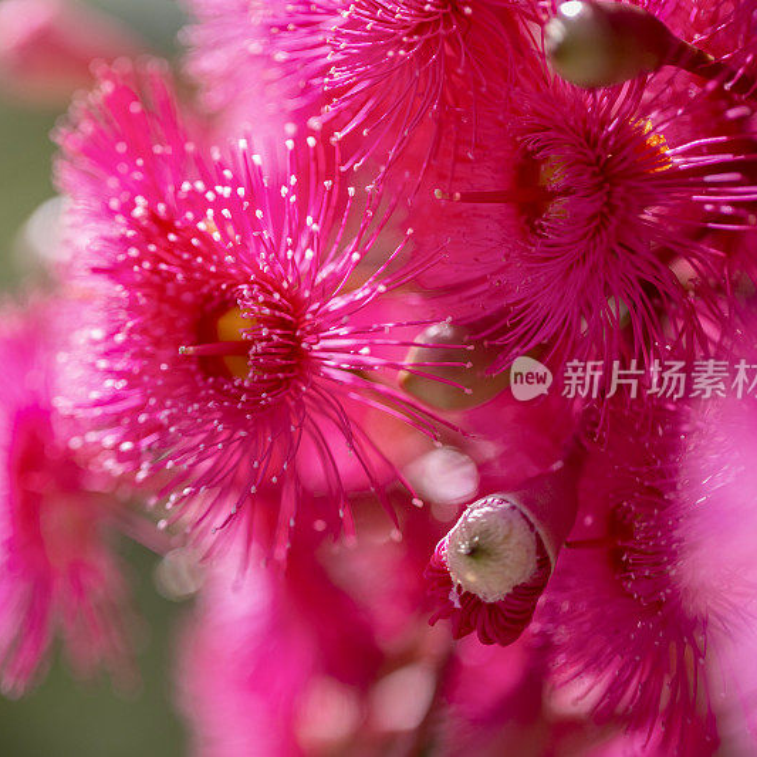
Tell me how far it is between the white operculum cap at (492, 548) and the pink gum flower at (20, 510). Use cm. 5.9 cm.
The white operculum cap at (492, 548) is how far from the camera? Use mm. 112 mm.
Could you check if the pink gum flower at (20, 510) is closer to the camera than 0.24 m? Yep.
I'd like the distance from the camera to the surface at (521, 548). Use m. 0.113 m.
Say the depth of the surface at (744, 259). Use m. 0.117 m.
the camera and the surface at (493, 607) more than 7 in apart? Nope.
